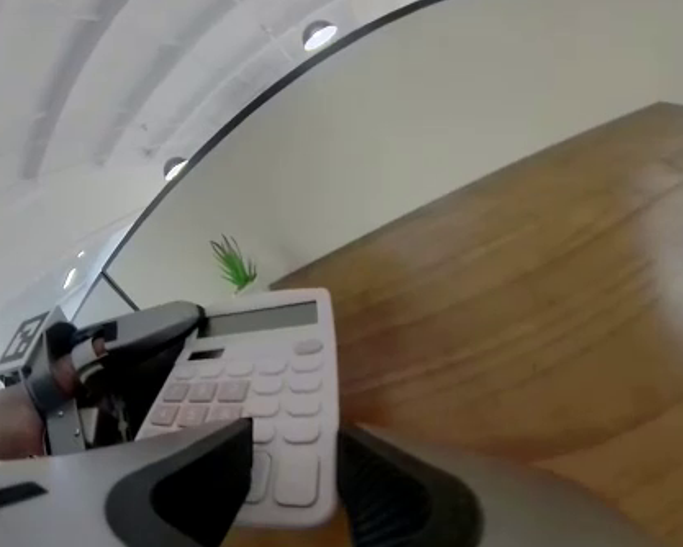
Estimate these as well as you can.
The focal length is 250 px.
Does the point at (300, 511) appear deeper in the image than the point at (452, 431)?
no
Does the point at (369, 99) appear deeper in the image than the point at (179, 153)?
no
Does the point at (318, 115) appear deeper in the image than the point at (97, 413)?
yes
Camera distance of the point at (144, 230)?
0.405 m
